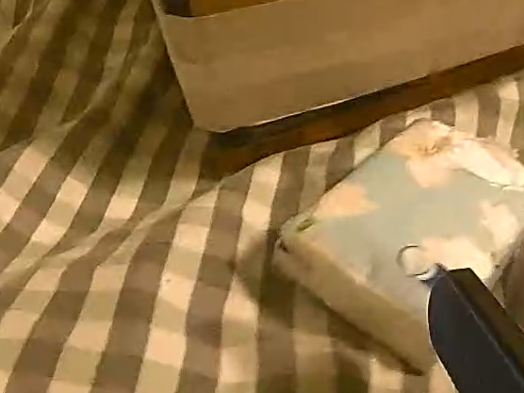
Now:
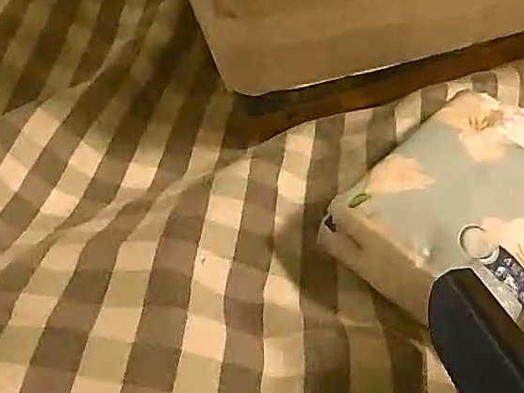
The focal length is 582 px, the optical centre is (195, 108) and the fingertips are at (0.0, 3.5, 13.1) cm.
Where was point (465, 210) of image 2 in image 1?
[406, 231]
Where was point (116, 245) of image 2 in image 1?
[92, 268]
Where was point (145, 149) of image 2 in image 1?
[127, 182]
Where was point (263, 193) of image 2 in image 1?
[228, 221]
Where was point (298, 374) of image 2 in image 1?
[251, 380]
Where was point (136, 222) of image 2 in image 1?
[113, 249]
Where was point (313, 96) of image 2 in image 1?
[278, 130]
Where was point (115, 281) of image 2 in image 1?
[89, 299]
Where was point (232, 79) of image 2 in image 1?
[199, 118]
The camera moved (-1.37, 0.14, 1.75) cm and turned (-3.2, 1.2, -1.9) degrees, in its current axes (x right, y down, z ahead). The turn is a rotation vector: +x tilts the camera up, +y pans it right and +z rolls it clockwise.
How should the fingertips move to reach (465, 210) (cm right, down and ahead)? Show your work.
Match in image 1: (406, 231)
Lens distortion: too large to triangulate
Depth ≈ 12.7 cm
Right of the camera ≈ 6.5 cm
Down from the camera ≈ 2.4 cm
From the fingertips = (right, down, depth) - fingertips = (6.5, 2.4, 12.7) - (0.0, 3.5, 13.1) = (6.5, -1.1, -0.4) cm
Is that point where the fingertips would close? no
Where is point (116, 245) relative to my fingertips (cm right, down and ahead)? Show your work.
Match in image 1: (92, 268)
Lens distortion: small
Corrected for the turn = (92, 268) rotated by (3.2, -1.2, 1.9) degrees = (76, 230)
Parallax in x = 76 - 116 = -40 px
Pixels from centre = 76 - 195 = -119 px
Depth = (focal length · move right - pixels from centre · move ahead) / parallax = (582 · (-1.37) - (-119) · 1.75) / (-40) = (-797.34 - (-208.25)) / (-40) = -589.09 / (-40) = 14.7 cm
Right of the camera ≈ -2.1 cm
Down from the camera ≈ 3.6 cm
From the fingertips = (right, down, depth) - fingertips = (-2.1, 3.6, 14.7) - (0.0, 3.5, 13.1) = (-2.1, 0.1, 1.6) cm
Is that point where the fingertips would close? no
